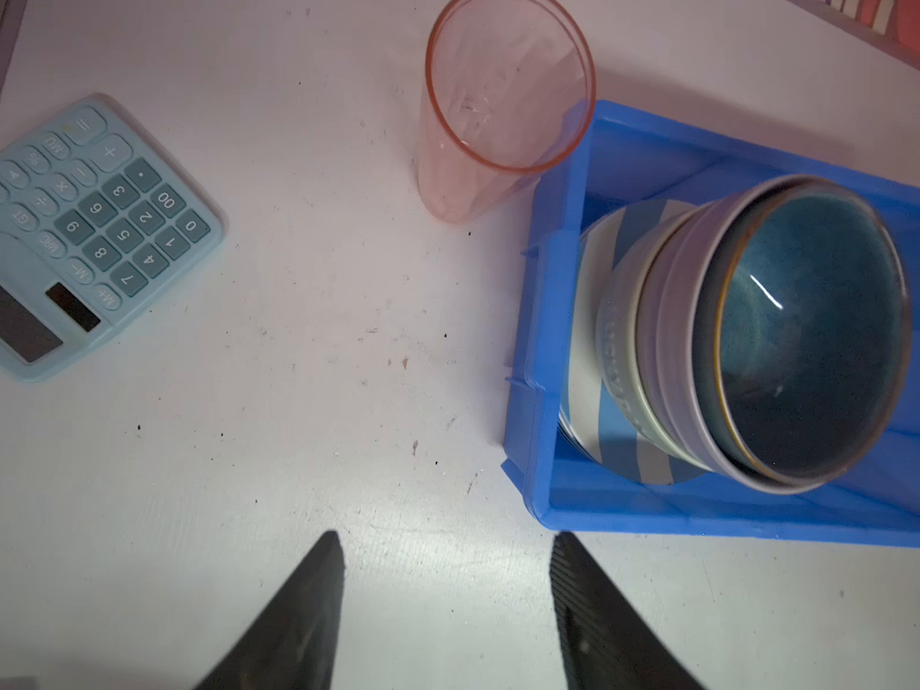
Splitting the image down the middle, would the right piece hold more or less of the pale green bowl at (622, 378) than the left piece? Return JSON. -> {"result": "more"}
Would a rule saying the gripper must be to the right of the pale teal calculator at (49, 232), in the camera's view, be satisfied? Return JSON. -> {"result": "yes"}
